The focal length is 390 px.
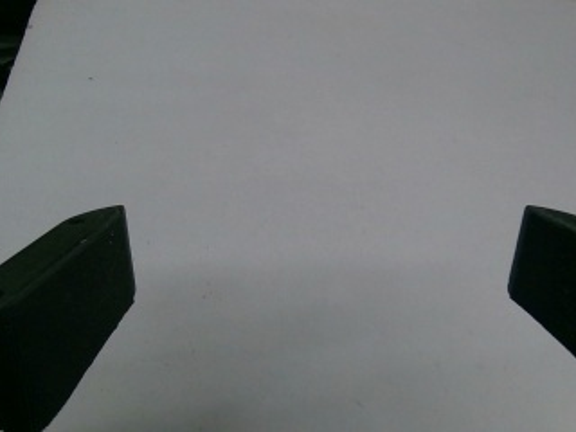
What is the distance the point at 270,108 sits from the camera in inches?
8.97

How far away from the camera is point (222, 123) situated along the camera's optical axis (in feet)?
0.70

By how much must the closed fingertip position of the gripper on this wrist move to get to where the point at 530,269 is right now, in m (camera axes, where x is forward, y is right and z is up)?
(-0.025, 0.042, -0.010)

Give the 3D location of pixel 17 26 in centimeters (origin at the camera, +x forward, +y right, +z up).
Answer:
(112.8, -77.7, 54.5)

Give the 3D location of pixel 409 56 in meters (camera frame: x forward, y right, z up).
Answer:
(0.295, 0.093, 0.122)

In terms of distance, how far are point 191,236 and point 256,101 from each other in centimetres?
10.1

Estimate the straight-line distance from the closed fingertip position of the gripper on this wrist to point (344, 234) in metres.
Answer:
0.07

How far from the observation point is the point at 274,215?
18.0 cm

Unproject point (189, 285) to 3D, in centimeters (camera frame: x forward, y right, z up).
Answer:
(15.2, -3.8, -2.7)

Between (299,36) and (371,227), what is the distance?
0.17 metres

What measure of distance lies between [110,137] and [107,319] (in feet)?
0.45

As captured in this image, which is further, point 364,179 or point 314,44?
point 314,44

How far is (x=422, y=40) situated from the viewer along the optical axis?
0.32m

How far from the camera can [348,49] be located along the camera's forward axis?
287 mm

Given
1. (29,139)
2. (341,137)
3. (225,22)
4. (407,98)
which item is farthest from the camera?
(225,22)

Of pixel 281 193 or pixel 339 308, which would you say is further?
pixel 281 193

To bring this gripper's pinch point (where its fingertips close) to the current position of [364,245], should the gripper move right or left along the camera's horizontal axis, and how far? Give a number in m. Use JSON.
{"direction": "right", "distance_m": 0.023}

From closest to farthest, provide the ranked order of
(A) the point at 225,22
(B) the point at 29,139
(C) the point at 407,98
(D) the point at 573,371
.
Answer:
(D) the point at 573,371 < (B) the point at 29,139 < (C) the point at 407,98 < (A) the point at 225,22

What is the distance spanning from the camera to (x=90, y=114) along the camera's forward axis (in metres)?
0.20

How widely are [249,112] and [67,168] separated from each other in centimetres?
9.7

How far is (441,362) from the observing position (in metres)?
0.15

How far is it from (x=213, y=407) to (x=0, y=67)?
1232 millimetres

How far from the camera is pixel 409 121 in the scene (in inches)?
9.54

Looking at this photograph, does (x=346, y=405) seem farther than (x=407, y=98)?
No

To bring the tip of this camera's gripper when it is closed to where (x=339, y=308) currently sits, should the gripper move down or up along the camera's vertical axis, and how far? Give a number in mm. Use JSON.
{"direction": "down", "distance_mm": 35}

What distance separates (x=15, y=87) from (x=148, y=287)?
0.467ft

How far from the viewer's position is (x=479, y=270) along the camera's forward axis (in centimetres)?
17.8
